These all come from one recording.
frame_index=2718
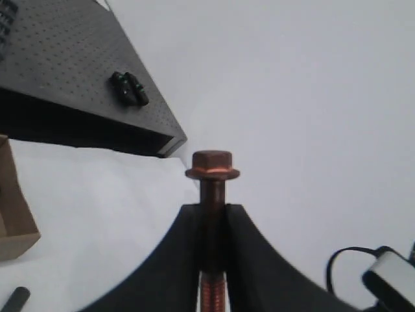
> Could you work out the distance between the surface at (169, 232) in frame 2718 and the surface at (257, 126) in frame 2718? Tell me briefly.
~76 cm
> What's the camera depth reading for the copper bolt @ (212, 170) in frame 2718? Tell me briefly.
Around 11 cm.
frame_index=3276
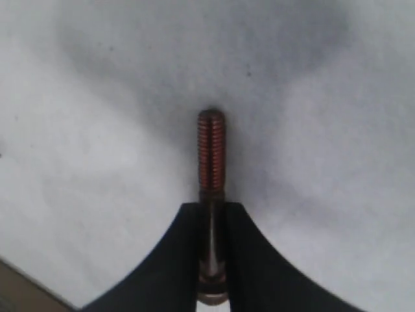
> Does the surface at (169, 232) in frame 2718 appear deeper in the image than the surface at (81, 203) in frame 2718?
no
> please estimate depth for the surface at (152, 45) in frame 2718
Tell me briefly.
Close to 104 cm.
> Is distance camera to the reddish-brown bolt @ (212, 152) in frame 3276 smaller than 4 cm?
no
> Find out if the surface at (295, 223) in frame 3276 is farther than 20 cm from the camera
no
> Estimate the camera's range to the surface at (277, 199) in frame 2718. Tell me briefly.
79 cm.
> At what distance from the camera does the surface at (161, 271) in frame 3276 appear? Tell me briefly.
About 7 cm from the camera.
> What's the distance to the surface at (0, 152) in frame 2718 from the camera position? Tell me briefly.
42 cm or so.
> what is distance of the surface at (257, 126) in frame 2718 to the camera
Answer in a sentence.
It's 84 cm away.
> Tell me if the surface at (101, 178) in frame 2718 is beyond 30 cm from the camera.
yes
